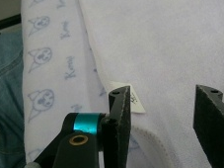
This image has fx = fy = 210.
The spot at (x=51, y=22) vs the spot at (x=210, y=59): is the first one nearer the camera?
(1) Yes (2) No
(2) No
The spot at (x=2, y=11) closer than 82 cm to the lens?
(1) No (2) Yes
(1) No
Would you say the spot at (x=155, y=16) sits under 8 cm away from the camera?
(1) Yes (2) No
(2) No
In this picture, how far from the camera is the spot at (x=10, y=124)?
(1) 54.6 cm (2) 33.5 cm
(2) 33.5 cm
hey which is further back, the spot at (x=215, y=81) or the spot at (x=99, y=50)
(1) the spot at (x=99, y=50) (2) the spot at (x=215, y=81)
(1) the spot at (x=99, y=50)
Estimate the distance that separates the spot at (x=10, y=124) and the spot at (x=155, y=16).
(1) 225.9 cm (2) 53.9 cm (3) 110.4 cm (4) 26.4 cm
(4) 26.4 cm
